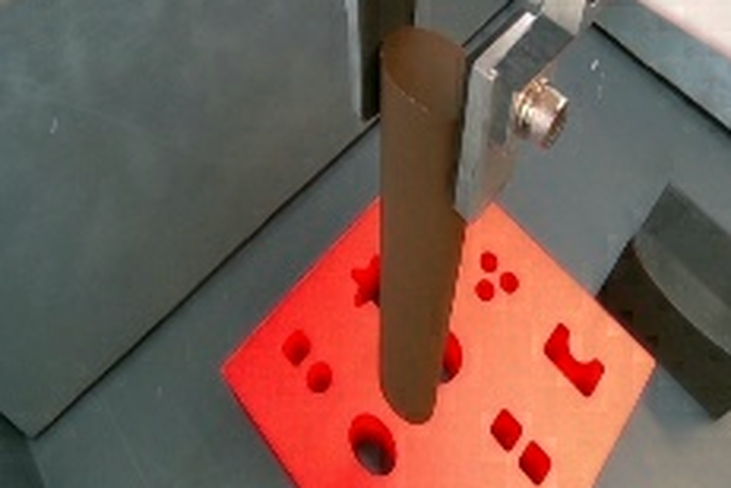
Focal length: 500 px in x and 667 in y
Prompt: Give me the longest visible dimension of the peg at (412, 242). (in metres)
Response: 0.160m, roughly.

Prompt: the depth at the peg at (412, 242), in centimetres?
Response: Roughly 17.2cm from the viewpoint.

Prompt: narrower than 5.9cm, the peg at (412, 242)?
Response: yes

